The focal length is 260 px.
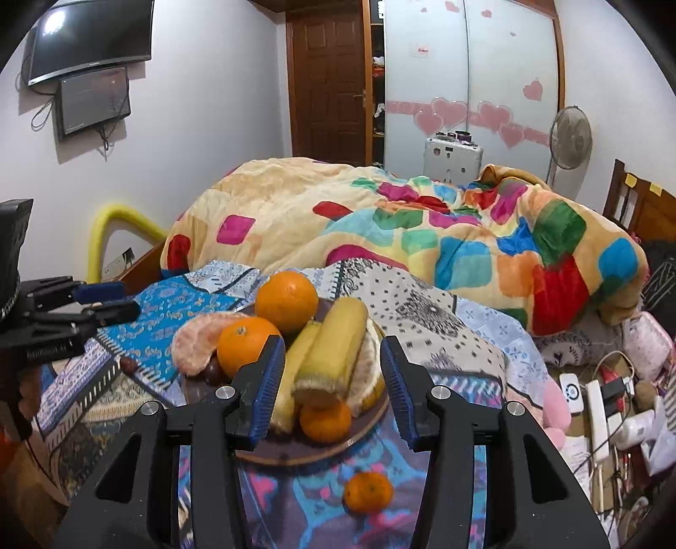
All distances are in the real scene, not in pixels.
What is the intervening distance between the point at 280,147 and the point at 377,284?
8.507 ft

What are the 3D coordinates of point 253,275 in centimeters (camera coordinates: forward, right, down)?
(47.8, -14.3, -0.9)

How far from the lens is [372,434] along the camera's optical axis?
0.18m

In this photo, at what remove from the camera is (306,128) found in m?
2.37

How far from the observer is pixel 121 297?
19.3 cm

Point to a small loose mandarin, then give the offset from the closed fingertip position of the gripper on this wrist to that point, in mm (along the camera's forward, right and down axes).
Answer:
[368, 492], offset (-5, 23, 98)

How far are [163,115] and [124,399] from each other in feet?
5.10

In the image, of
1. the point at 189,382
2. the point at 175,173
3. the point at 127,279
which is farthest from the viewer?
the point at 175,173

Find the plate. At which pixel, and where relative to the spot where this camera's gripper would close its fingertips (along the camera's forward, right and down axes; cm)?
(296, 454), offset (2.5, -2.5, 8.7)

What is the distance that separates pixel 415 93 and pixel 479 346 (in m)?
1.91

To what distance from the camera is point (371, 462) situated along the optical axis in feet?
0.53

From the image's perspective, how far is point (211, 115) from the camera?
1.43 metres

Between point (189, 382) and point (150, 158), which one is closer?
point (189, 382)

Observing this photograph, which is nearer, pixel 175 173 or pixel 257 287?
pixel 257 287

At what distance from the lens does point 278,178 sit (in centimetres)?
73.3

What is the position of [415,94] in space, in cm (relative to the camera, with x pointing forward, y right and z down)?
(145.7, 60.9, -132.9)

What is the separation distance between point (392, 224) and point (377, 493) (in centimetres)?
54.4

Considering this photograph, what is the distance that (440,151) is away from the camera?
1.35 metres

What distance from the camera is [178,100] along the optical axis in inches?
43.38
